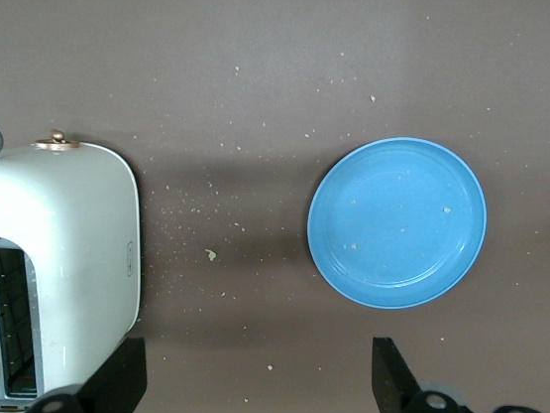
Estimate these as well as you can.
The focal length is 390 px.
How does the arm need to move the fingertips, in the gripper frame, to reach the white toaster @ x=72, y=255?
Left by 154 millimetres, up by 8 millimetres and forward by 132 millimetres
